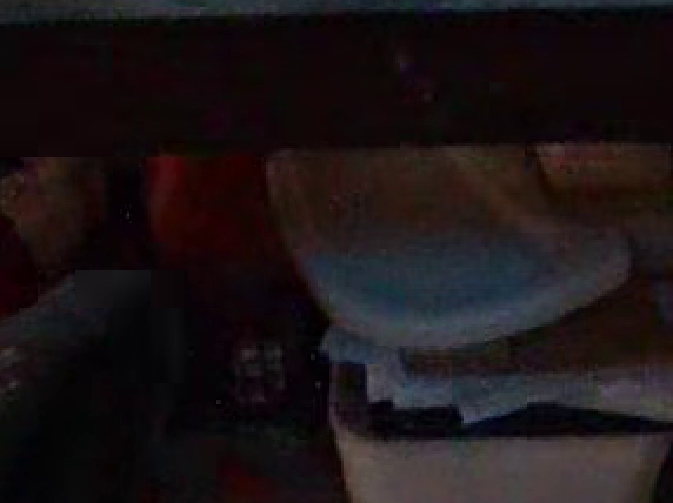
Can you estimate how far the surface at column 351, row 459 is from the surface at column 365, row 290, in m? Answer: 0.155 m
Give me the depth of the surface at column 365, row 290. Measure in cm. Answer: 87.2 cm
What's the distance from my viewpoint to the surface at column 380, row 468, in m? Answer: 0.872 m
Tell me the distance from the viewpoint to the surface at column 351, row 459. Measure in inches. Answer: 34.4 in
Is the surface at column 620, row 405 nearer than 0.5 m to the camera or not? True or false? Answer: false
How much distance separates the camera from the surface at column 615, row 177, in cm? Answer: 104.7 cm
